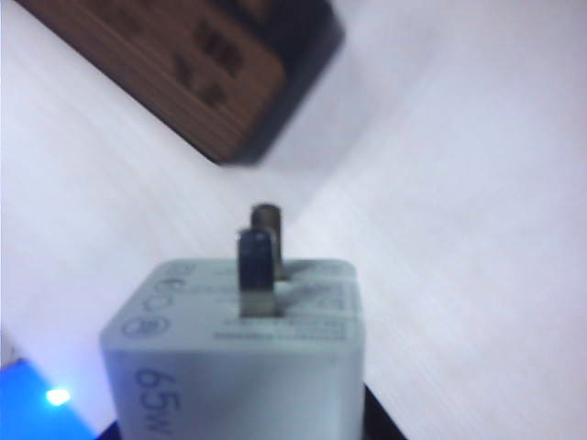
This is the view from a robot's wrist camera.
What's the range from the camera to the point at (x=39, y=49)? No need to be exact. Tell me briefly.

About 20 cm from the camera.

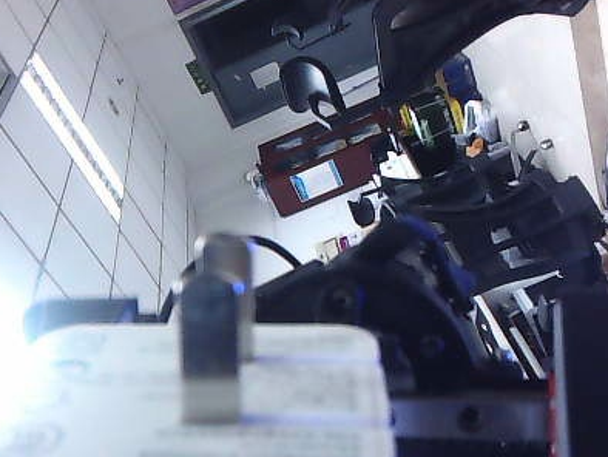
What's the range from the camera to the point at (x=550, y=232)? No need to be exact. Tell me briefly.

About 332 cm from the camera.

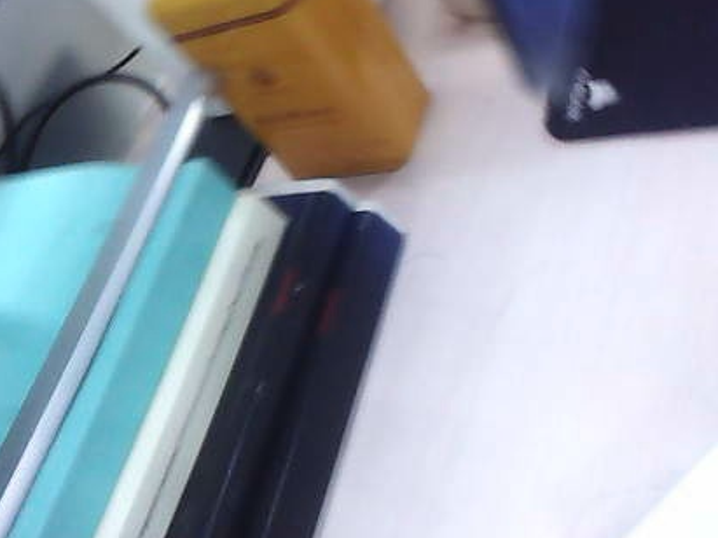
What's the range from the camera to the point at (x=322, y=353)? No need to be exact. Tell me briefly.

About 34 cm from the camera.

